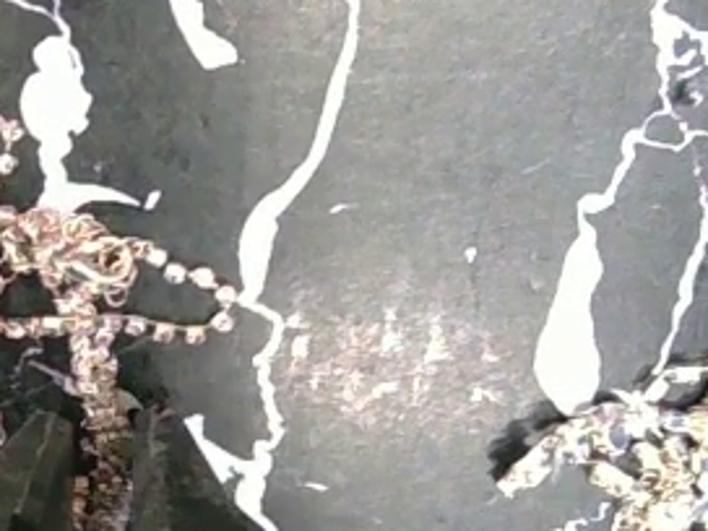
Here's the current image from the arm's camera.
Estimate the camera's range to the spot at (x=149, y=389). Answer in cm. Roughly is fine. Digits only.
15
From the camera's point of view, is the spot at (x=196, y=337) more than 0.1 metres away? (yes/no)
yes
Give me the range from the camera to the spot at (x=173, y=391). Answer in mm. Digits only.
149
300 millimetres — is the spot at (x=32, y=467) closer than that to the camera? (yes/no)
yes
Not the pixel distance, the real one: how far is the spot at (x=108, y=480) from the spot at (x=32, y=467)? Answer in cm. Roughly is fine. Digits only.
4
